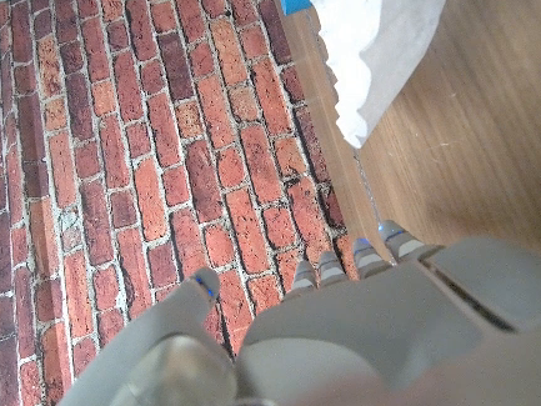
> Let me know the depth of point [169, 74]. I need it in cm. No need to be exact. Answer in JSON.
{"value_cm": 74}
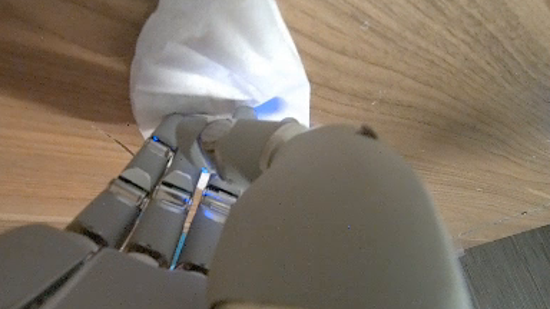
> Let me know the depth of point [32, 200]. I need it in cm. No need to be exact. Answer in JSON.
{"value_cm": 18}
